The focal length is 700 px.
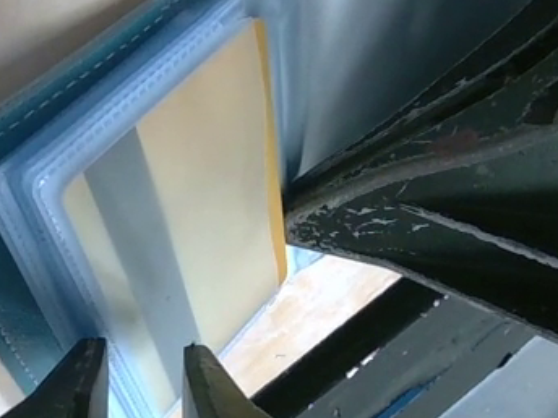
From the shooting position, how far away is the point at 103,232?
0.128 meters

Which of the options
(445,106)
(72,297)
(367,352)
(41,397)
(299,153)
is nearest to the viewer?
(41,397)

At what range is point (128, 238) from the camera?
0.442 feet

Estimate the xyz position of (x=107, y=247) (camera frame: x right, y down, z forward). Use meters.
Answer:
(-0.033, 0.007, 0.131)

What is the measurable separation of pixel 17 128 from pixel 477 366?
313 mm

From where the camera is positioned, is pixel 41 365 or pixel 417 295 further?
pixel 417 295

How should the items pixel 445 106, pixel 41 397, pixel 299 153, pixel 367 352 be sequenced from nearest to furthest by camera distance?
pixel 41 397, pixel 445 106, pixel 299 153, pixel 367 352

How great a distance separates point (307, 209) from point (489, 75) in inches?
1.95

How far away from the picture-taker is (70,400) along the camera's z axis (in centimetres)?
10.3

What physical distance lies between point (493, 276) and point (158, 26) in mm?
96

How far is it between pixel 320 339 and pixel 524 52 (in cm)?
14.3

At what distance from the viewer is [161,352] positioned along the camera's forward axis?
162mm

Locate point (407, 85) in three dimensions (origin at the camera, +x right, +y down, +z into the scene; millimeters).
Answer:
(30, -29, 181)

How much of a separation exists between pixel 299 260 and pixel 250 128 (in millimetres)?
69

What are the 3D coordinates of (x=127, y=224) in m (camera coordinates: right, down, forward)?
(-0.029, 0.003, 0.133)

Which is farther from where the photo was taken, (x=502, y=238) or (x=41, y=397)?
(x=502, y=238)

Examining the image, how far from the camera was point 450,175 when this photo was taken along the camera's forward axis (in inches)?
6.08

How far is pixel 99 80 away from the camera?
0.408ft

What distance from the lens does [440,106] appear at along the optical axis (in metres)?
0.155

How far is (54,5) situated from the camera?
0.386ft

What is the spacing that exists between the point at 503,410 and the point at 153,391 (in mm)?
369

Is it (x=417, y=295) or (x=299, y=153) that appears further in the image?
(x=417, y=295)

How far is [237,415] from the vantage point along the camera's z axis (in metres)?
0.101
